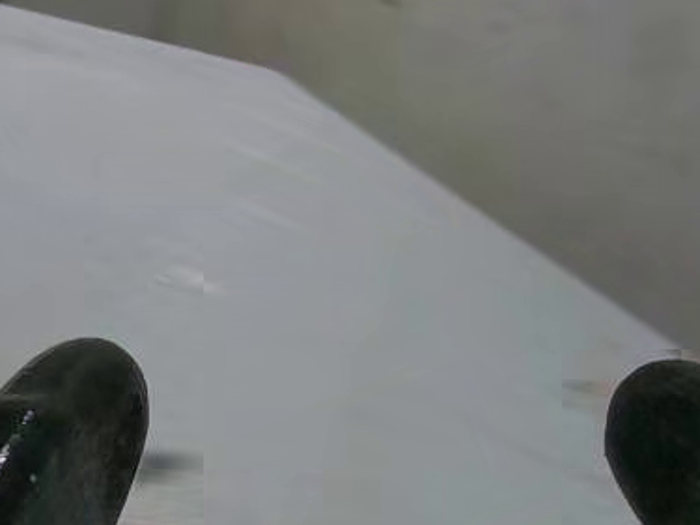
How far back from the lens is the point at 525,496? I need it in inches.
9.5

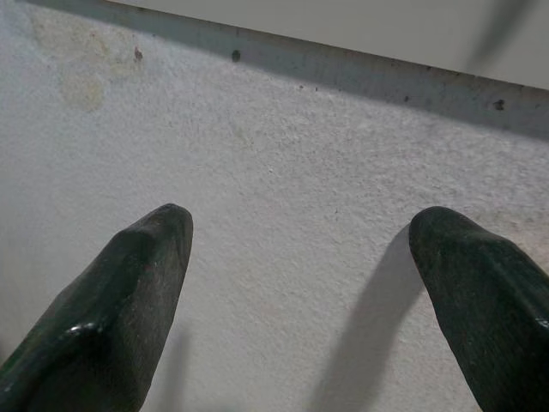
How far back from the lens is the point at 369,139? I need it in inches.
4.1

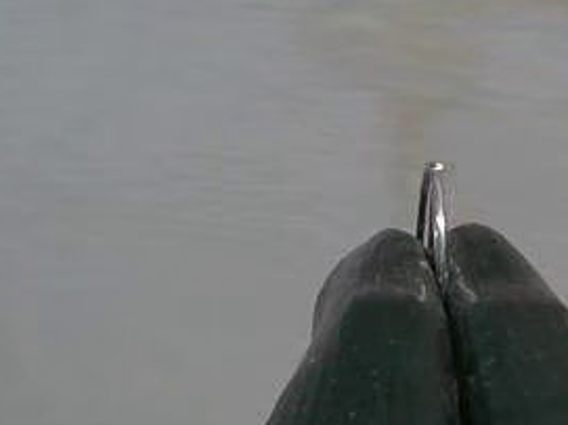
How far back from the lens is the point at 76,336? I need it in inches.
15.0

